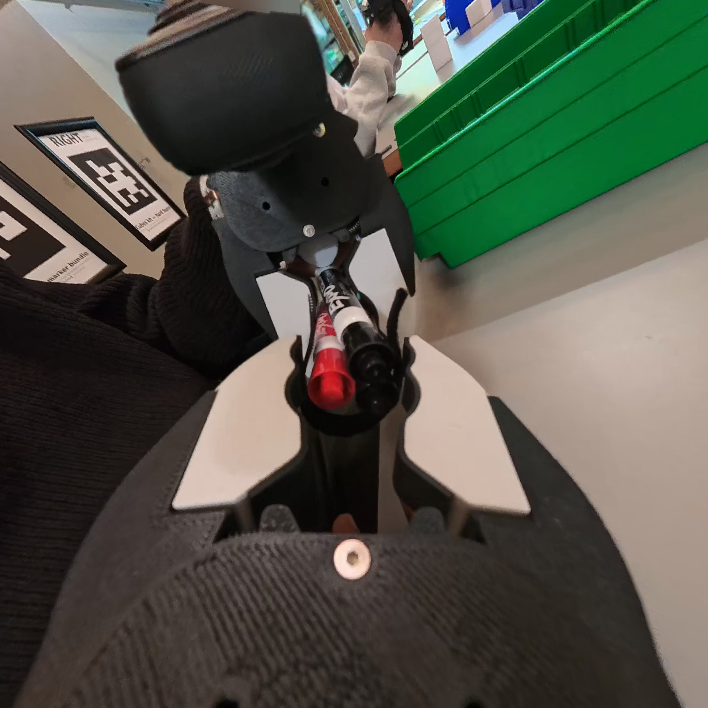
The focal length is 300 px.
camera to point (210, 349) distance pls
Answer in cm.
Its depth is about 33.7 cm.
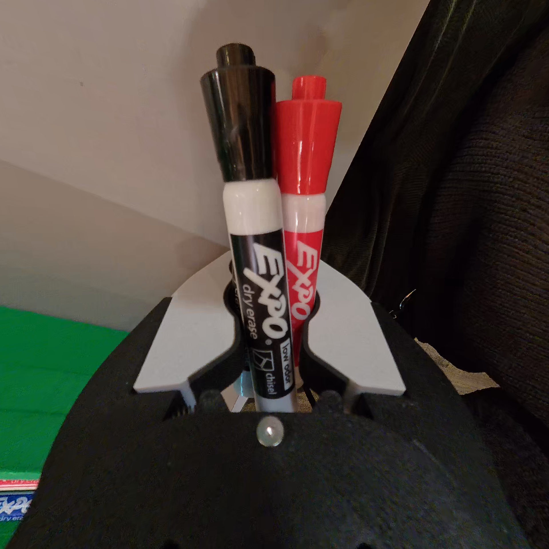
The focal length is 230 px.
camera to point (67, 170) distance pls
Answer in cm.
Its depth is about 13.2 cm.
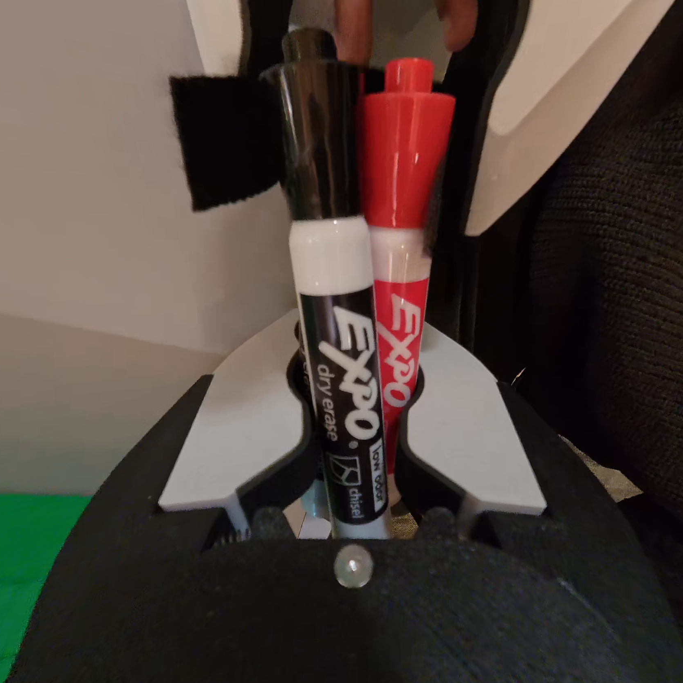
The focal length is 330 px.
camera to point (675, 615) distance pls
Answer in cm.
Its depth is about 16.6 cm.
